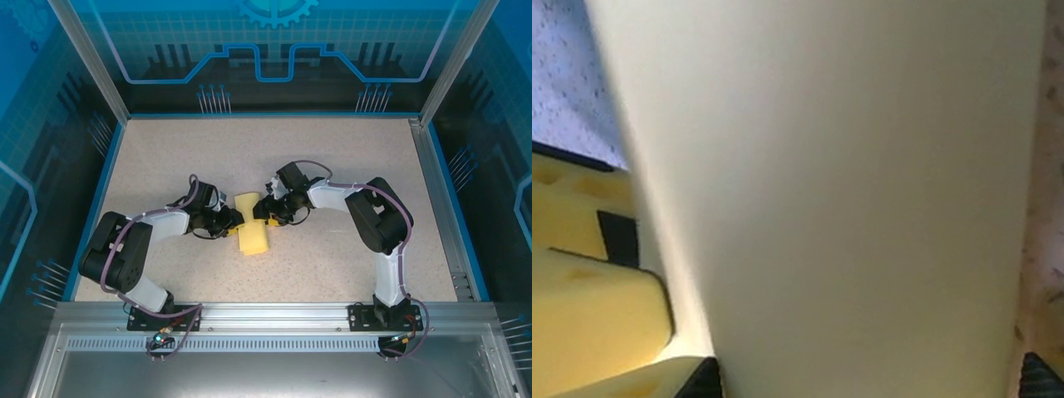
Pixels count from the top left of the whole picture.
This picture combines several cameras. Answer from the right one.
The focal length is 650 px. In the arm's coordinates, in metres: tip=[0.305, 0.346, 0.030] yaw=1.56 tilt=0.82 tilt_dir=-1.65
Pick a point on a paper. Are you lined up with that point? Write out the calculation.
Paper: pixel (827, 75)
Where the gripper would land if lowered straight down: (871, 387)
Offset right in the image: about 0.004 m
Offset up in the image: about 0.050 m
Image right, in the arm's axes = (cos(yaw), sin(yaw)) = (cos(1.56), sin(1.56)) = (0.011, 1.000)
Image up, in the arm's axes = (-sin(yaw), cos(yaw)) = (-1.000, 0.011)
Move = offset right * image right + offset up * image up = 0.004 * (0.011, 1.000) + 0.050 * (-1.000, 0.011) = (-0.050, 0.005) m
New position = tip + move = (0.305, 0.346) + (-0.050, 0.005) = (0.255, 0.351) m
Distance to move = sqrt((-0.050)^2 + 0.005^2) = 0.050 m
Lined up (within 0.02 m)? 0.050 >= 0.02, so no
